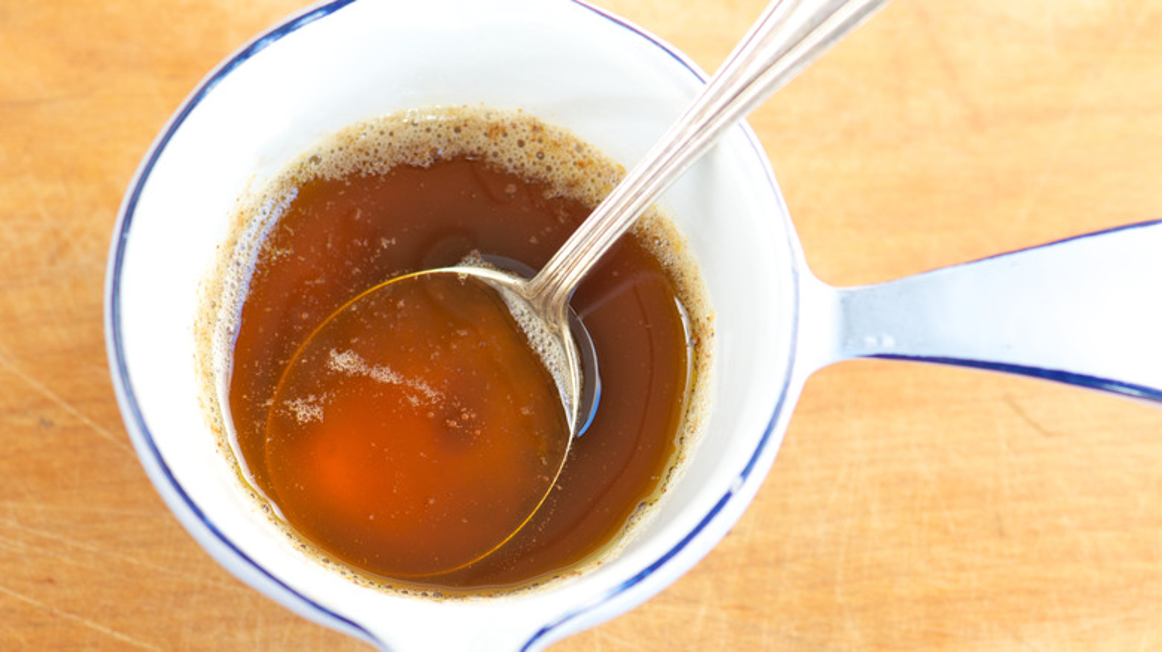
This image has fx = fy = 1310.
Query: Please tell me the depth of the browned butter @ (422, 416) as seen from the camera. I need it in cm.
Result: ~20.0 cm
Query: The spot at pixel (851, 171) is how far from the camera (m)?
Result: ~0.230 m
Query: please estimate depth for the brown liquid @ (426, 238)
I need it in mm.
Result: ~210 mm
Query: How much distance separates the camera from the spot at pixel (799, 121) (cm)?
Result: ~23.0 cm
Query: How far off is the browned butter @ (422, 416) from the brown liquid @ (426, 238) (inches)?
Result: ~1.2 in
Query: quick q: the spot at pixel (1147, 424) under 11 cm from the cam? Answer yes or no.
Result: No
